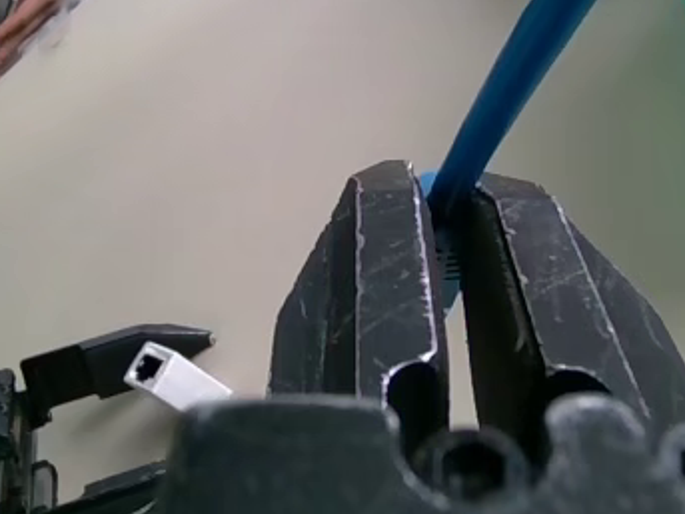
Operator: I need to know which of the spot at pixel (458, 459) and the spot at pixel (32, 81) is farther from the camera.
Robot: spot at pixel (32, 81)
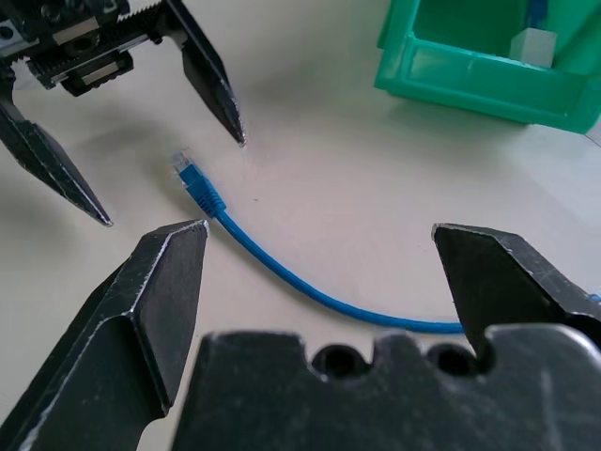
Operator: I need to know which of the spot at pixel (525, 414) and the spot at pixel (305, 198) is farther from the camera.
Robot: spot at pixel (305, 198)
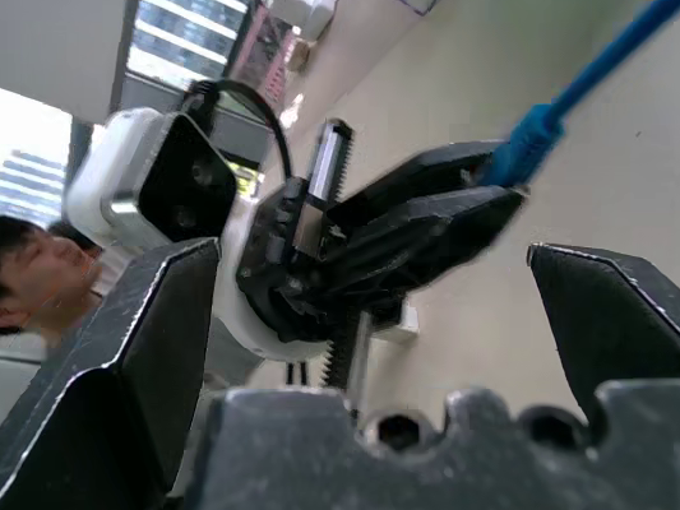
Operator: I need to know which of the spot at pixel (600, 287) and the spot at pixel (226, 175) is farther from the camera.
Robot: spot at pixel (226, 175)
